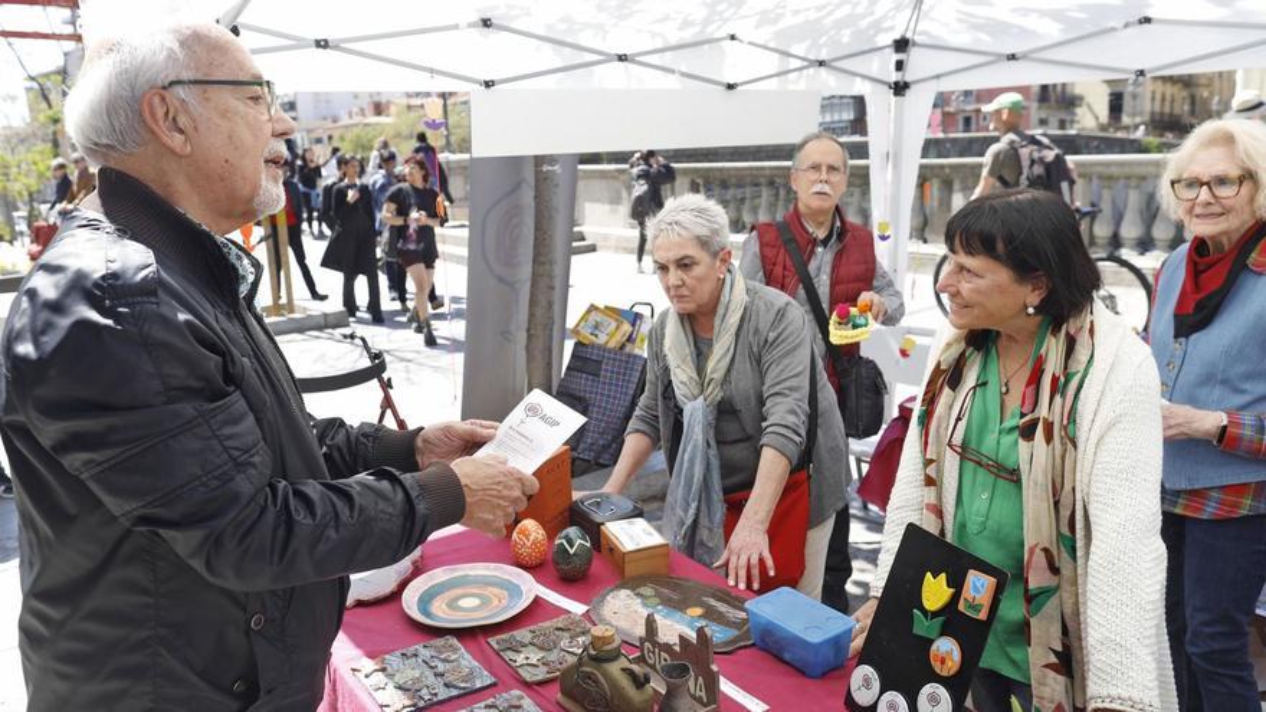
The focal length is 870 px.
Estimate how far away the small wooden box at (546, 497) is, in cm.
243.6
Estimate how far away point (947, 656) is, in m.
1.48
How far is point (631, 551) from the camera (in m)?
2.21
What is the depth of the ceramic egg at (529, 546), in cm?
230.5
